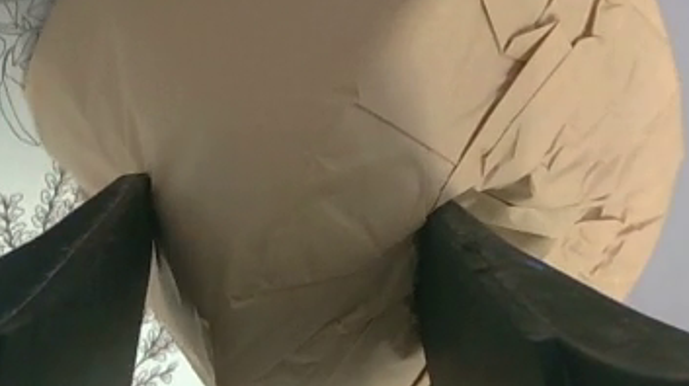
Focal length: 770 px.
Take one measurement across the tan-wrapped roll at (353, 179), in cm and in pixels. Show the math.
True span ≈ 13.9 cm
Edges: (40, 127), (658, 230)
Span in pixels = √((658 - 40)² + (230 - 127)²) = 627 px
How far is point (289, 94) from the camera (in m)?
0.12
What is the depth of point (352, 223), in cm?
11.4
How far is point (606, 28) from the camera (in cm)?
13.3
